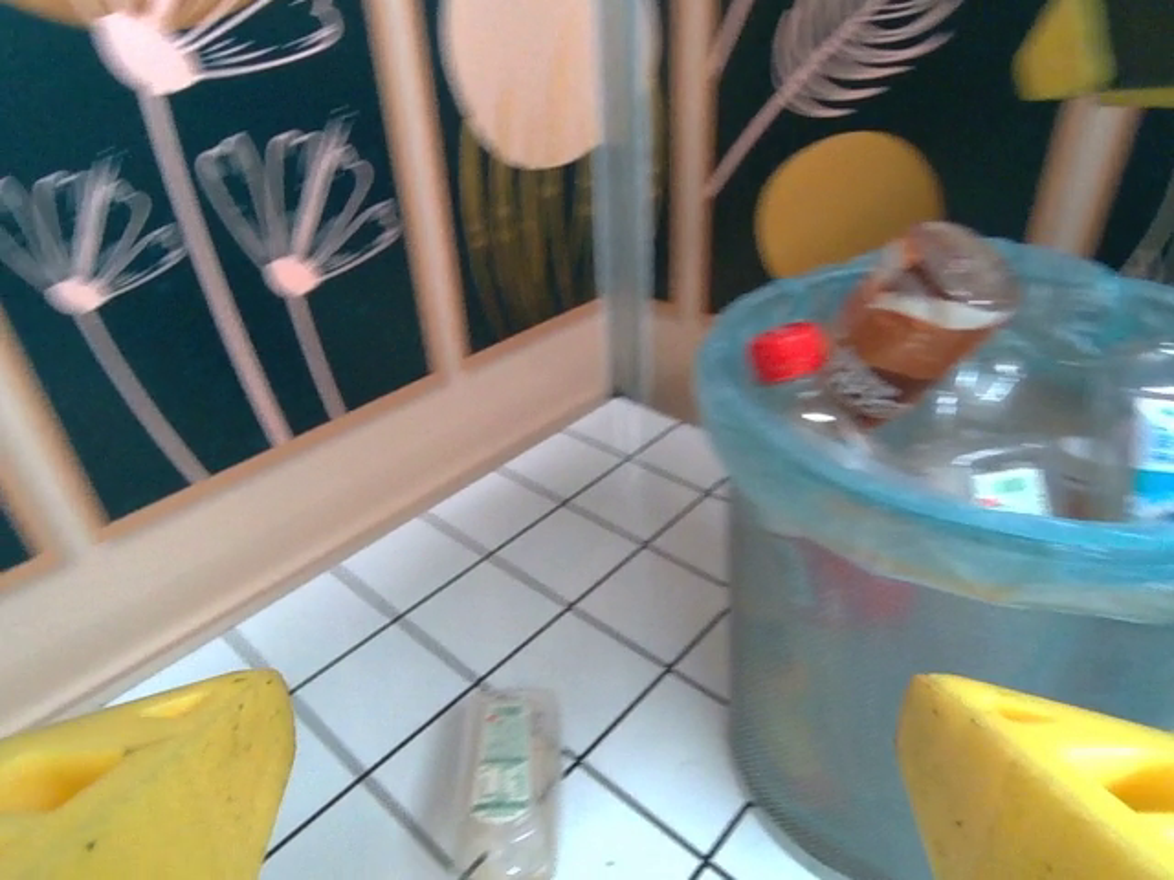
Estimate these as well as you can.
<question>Would the translucent blue bag at pixel (907, 532) mostly fit inside a crop of the image's right half? Answer in JSON.</question>
<answer>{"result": "yes"}</answer>
<question>Which way, right or left, is the wrong direction to pan the camera to centre the red cap at pixel (789, 352)? Answer in JSON.</question>
<answer>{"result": "left"}</answer>
<question>If the image were cropped to keep only x < width / 2, would the part of the translucent blue bag at pixel (907, 532) be cut out? Answer in JSON.</question>
<answer>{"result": "yes"}</answer>
